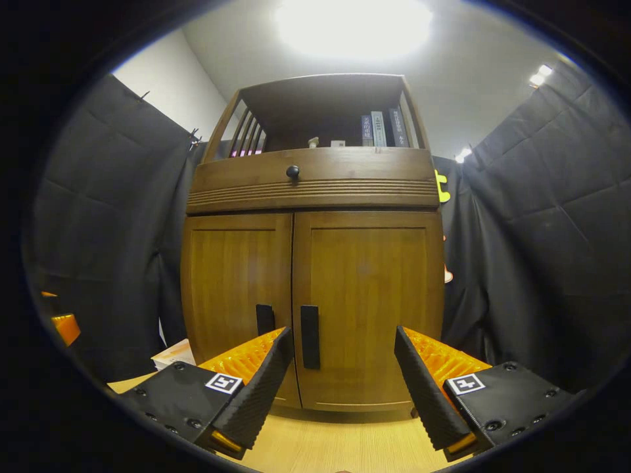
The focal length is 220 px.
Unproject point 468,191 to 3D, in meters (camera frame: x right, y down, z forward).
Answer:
(0.922, -0.326, 1.010)

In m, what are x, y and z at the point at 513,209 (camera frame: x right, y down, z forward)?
(0.888, -0.150, 0.633)

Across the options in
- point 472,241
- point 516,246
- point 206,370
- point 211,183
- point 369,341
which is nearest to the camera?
point 206,370

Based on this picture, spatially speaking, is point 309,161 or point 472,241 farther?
point 472,241

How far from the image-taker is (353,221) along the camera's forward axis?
0.37 m

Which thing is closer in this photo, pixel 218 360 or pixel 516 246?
pixel 218 360

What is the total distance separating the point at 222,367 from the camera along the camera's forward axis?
0.09 metres

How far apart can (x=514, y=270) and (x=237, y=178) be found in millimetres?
1134

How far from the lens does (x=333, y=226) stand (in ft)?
1.23

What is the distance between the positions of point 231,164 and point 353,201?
1.008 ft

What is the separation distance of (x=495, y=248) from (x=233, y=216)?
3.670 ft

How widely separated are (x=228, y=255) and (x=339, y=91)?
2.301 ft

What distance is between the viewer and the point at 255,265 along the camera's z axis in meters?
0.40

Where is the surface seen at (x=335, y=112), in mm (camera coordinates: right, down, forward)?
(59, -557, 699)

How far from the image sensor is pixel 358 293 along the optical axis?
0.35m

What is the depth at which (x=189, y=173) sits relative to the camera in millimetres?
1166

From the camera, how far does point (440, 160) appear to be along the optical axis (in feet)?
4.00

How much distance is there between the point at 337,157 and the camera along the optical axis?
15.95 inches

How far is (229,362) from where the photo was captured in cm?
9.3

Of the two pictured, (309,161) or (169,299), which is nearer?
(309,161)

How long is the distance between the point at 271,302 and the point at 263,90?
81.2cm

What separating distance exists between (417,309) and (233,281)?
35.8 cm

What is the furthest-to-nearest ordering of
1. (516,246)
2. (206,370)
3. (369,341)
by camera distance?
(516,246) → (369,341) → (206,370)
